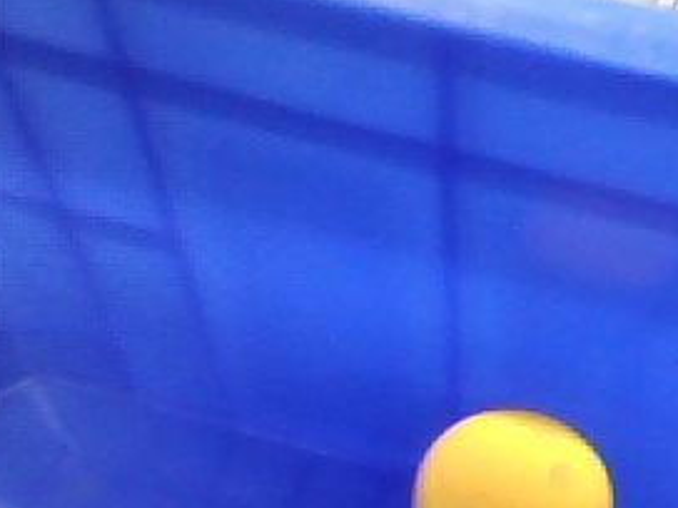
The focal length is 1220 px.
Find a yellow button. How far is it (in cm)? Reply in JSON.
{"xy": [512, 486], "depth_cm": 23.5}
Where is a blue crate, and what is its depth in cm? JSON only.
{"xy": [123, 212], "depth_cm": 26.6}
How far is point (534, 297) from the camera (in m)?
0.244
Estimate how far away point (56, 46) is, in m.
0.230
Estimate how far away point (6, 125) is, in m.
0.253
